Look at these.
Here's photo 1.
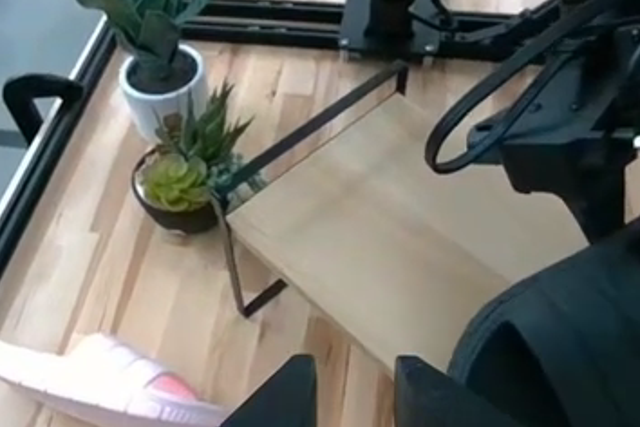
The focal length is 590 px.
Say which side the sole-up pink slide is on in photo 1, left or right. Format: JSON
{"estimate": "left"}
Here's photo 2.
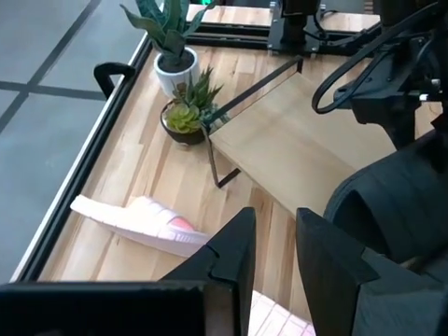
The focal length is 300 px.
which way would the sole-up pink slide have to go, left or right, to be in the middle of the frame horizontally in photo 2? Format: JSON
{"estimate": "right"}
